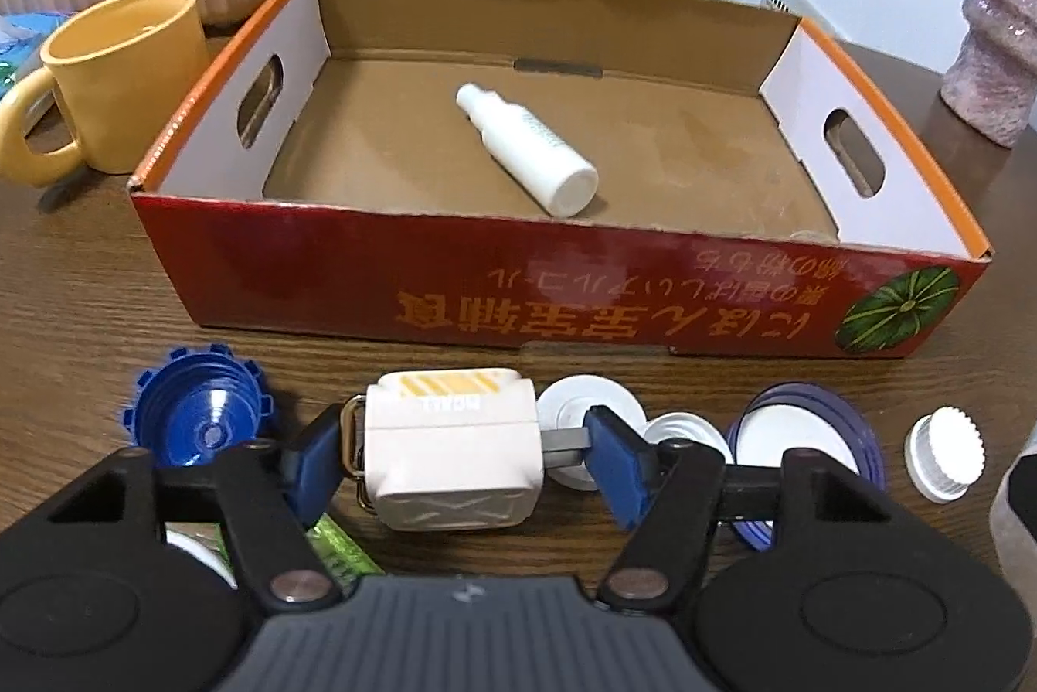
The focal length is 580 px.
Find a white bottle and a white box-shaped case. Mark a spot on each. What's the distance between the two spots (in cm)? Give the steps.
White bottle: at (528, 145), depth: about 25.9 cm
White box-shaped case: at (450, 461), depth: about 13.5 cm
Offset across the image: about 10.8 cm
Depth offset = 25.9 - 13.5 = 12.4 cm
Total distance = sqrt(offset across the image^2 + depth offset^2) = sqrt(10.8^2 + 12.4^2) = 16.4 cm
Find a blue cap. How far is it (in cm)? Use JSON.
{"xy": [198, 418], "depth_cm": 18.3}
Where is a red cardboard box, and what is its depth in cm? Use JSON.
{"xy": [551, 293], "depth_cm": 18.6}
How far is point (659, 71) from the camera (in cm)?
35.7
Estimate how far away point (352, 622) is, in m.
0.052
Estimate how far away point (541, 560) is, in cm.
16.4
